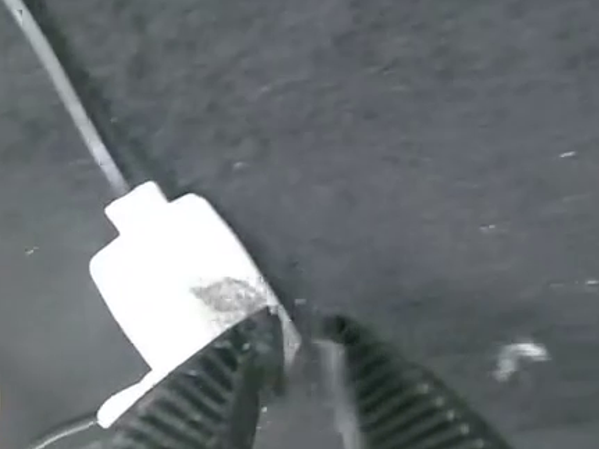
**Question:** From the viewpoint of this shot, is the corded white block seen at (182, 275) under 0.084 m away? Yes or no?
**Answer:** no

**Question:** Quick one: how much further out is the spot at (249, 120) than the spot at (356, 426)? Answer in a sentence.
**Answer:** The spot at (249, 120) is 0.041 m farther back.

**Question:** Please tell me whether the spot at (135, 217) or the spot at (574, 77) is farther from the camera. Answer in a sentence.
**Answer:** I think the spot at (135, 217).

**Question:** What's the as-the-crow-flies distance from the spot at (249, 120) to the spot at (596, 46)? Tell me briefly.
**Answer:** 0.072 m or so.

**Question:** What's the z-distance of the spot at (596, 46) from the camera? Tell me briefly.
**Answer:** 0.123 m from the camera.

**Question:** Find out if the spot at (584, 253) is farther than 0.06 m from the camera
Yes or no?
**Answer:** yes

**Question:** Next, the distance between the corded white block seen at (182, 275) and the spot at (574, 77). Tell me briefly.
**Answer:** Straight line: 0.096 m.

